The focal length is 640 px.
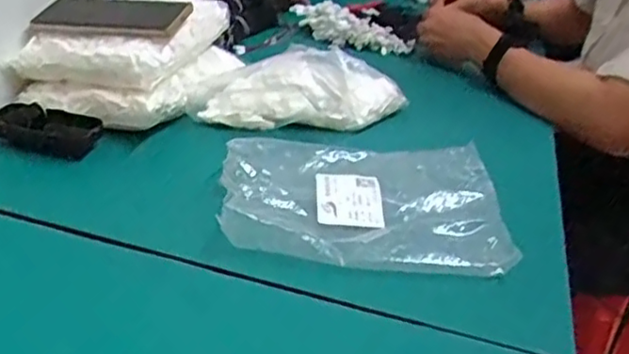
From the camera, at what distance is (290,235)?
0.510 meters

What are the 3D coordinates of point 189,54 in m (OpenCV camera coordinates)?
(-0.144, -0.142, 0.734)

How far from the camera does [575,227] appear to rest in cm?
113.0

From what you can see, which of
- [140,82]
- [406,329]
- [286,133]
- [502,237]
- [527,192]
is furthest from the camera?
[527,192]

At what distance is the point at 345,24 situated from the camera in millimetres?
1048

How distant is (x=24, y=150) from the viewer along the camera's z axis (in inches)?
25.29

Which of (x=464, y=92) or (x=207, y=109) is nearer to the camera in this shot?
(x=207, y=109)

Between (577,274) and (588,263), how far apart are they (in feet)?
0.115

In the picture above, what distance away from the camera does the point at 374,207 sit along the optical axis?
1.923 feet

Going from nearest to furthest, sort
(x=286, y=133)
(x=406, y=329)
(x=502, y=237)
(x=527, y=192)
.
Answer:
(x=406, y=329)
(x=502, y=237)
(x=286, y=133)
(x=527, y=192)

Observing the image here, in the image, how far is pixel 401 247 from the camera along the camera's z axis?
527 millimetres

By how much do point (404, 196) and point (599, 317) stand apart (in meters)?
0.588

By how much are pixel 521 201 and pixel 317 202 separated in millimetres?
465

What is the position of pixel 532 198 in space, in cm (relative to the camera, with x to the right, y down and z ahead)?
(31.8, 3.1, 93.0)

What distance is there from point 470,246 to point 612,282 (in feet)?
2.736

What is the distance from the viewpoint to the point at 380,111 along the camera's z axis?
0.782 meters

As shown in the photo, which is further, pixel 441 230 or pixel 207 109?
pixel 207 109

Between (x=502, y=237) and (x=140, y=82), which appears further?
(x=140, y=82)

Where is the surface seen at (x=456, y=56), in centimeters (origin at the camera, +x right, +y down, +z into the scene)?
(21.3, -18.1, 95.9)

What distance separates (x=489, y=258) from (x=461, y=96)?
46.9 cm

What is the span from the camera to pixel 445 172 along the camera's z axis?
0.637 meters

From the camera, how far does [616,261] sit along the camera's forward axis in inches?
45.38

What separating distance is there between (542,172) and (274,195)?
1.571 ft
